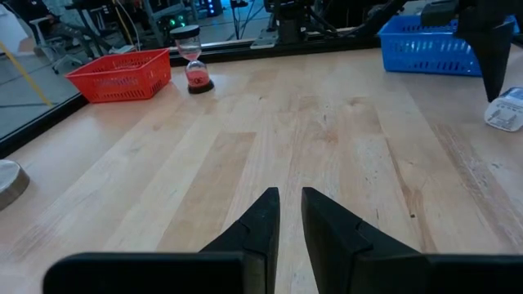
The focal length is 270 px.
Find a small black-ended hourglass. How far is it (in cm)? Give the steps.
Location: (185, 33)
Edges: (183, 27), (203, 91)
Apparent span = √((203 - 183)² + (91 - 27)²) = 67 px
Actual span ≈ 10.0 cm
Depth = focal length · actual span / apparent span = 270 · 10.0 / 67 = 40.3 cm
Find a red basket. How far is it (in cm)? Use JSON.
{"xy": [126, 77], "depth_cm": 43.3}
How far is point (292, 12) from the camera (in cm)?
51.3
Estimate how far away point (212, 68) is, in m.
0.54
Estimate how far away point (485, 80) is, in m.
0.25
